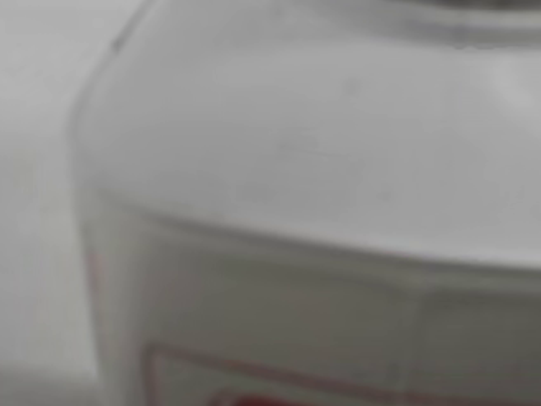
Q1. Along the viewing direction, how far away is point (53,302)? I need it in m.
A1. 0.186 m

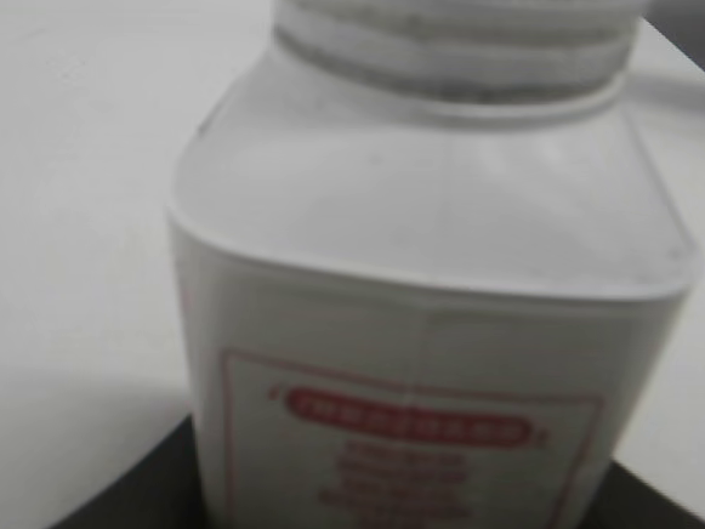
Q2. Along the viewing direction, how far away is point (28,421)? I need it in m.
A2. 0.152 m

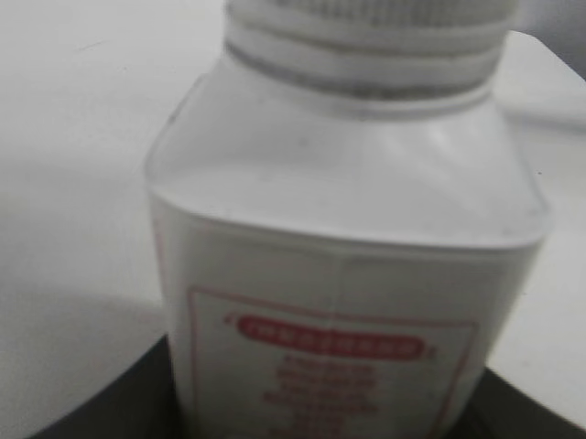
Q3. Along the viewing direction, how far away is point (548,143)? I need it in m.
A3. 0.296 m

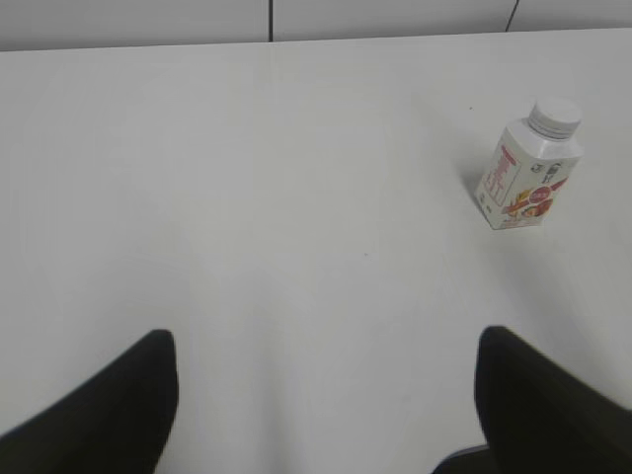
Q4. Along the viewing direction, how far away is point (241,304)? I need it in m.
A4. 0.336 m

